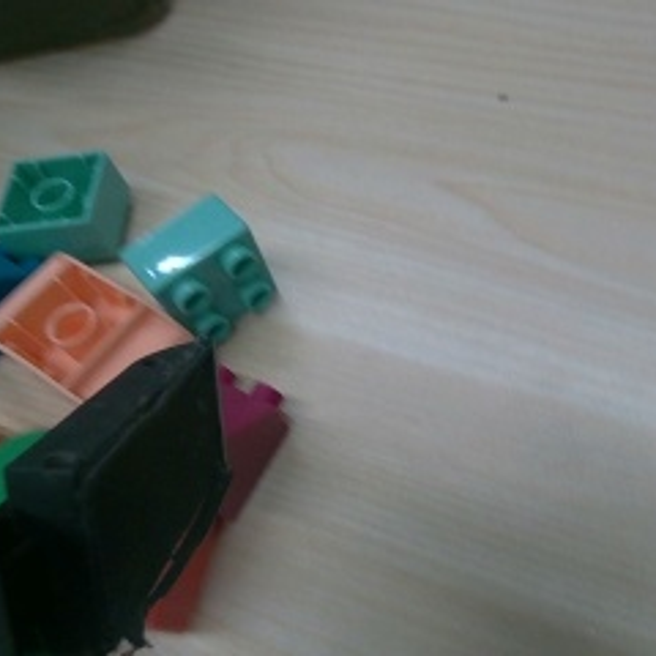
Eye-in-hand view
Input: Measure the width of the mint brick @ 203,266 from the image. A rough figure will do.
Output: 30 mm.
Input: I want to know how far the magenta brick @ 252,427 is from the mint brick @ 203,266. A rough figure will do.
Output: 47 mm.
